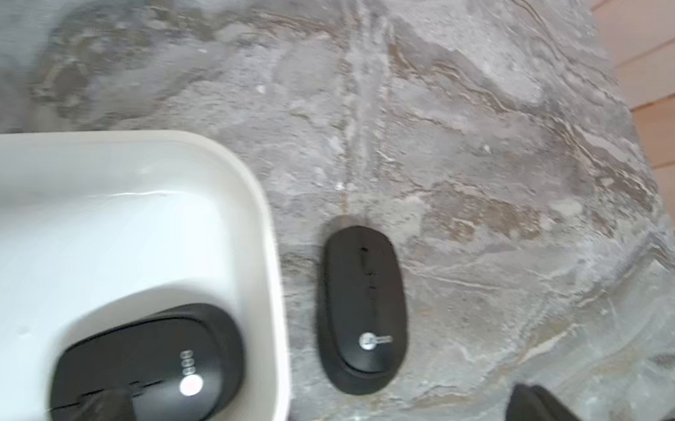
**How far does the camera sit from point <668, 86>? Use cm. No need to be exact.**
47cm.

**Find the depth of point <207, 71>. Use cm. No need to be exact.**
29cm.

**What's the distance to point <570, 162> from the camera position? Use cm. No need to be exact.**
42cm.

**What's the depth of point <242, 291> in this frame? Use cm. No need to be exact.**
27cm.

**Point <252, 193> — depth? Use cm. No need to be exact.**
23cm.

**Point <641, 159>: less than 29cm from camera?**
No.

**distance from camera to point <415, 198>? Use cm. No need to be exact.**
34cm.

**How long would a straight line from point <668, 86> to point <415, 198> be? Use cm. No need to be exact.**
34cm.

